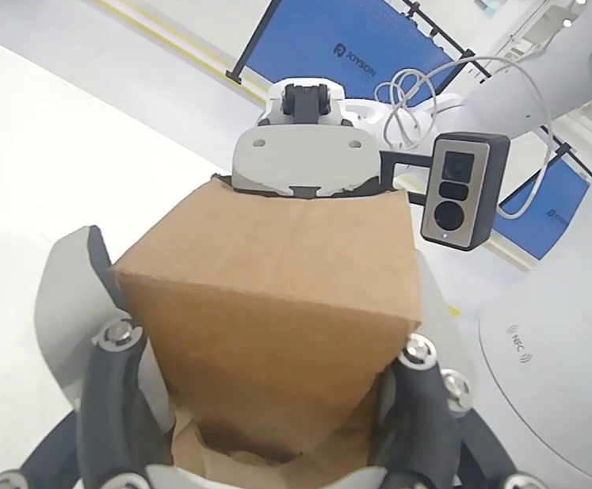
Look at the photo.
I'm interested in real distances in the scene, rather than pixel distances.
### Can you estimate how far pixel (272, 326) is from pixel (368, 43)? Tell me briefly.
They're about 3.27 meters apart.

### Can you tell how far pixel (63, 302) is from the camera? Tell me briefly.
Estimated at 0.09 meters.

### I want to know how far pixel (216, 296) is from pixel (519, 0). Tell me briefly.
~5.87 meters

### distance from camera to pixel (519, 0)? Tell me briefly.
Somewhere near 4.49 meters.

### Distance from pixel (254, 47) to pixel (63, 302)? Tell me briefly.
Around 3.19 meters, point to point.

